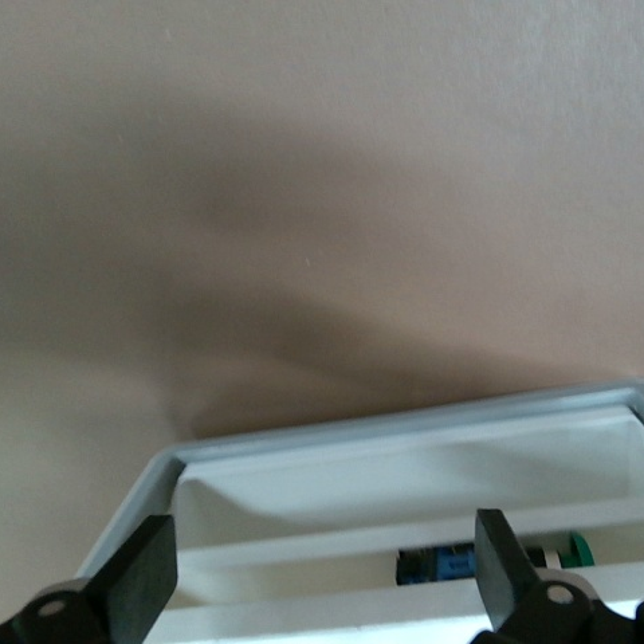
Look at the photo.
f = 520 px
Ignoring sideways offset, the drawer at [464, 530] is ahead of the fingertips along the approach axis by 5.0 centimetres.
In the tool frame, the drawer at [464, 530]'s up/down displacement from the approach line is 2.7 centimetres down.
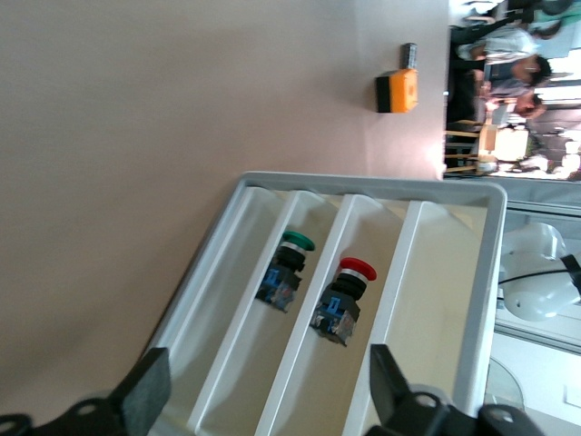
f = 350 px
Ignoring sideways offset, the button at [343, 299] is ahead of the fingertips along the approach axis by 15.2 centimetres.
